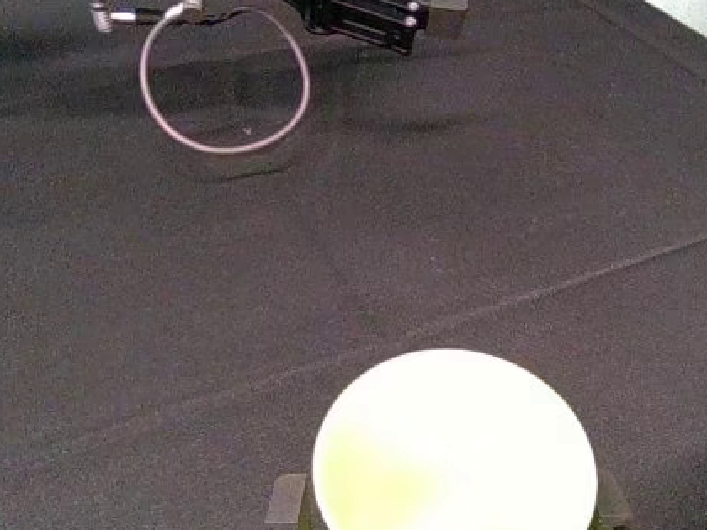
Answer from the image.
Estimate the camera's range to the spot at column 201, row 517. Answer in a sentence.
The depth of the spot at column 201, row 517 is 22.5 centimeters.
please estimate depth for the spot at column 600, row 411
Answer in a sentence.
The camera is separated from the spot at column 600, row 411 by 25.1 centimeters.
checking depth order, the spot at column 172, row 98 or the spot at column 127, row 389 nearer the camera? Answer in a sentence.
Checking the spot at column 172, row 98 against the spot at column 127, row 389, the one with less depth is the spot at column 127, row 389.
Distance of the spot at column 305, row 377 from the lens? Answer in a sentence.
The range from the camera to the spot at column 305, row 377 is 26.8 centimeters.
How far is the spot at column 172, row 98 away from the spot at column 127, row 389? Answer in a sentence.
The segment joining the spot at column 172, row 98 and the spot at column 127, row 389 has a length of 22.6 centimeters.
